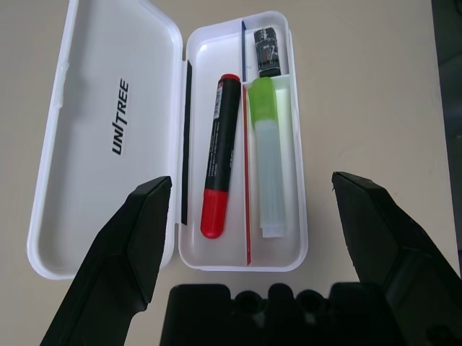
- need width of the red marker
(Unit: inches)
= 0.7
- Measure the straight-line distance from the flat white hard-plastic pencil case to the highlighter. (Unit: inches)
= 4.2
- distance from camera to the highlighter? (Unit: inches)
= 7.9
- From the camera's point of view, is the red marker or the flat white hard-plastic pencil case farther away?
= red marker
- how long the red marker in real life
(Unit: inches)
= 4.9
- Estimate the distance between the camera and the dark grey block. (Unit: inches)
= 8.9
